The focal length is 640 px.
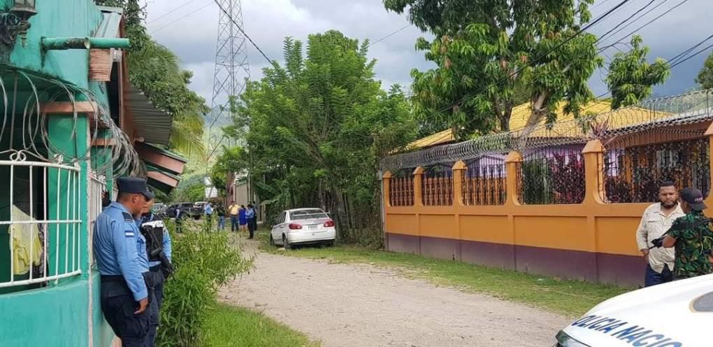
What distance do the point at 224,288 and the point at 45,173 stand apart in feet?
26.4

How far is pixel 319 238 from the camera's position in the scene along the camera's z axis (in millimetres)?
19781

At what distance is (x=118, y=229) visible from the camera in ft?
15.3

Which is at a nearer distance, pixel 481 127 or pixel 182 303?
pixel 182 303

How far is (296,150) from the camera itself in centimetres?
2067

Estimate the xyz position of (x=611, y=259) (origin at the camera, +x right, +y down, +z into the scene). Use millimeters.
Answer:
(4096, 1377, 10336)

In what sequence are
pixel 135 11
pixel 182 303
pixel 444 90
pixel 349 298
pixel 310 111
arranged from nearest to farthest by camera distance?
1. pixel 182 303
2. pixel 349 298
3. pixel 135 11
4. pixel 444 90
5. pixel 310 111

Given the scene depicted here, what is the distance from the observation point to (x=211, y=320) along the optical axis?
7.89m

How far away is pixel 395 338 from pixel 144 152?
5445 mm

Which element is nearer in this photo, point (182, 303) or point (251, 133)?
point (182, 303)

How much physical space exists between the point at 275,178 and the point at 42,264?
25.1 metres

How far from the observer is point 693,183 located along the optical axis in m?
9.17

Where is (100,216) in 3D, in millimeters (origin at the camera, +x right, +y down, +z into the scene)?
(-1907, 320, 4785)

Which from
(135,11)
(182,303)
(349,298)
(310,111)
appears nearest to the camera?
(182,303)

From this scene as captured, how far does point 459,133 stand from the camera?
17125 mm

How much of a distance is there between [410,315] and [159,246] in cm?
423

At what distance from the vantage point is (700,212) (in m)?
5.67

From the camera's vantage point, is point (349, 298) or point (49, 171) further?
point (349, 298)

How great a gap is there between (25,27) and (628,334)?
12.2 ft

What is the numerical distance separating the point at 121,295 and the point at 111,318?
0.21 meters

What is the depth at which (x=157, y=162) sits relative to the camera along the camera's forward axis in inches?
407

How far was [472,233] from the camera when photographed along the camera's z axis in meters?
14.4

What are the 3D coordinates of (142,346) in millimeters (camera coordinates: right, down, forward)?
(-1617, 1310, 4867)
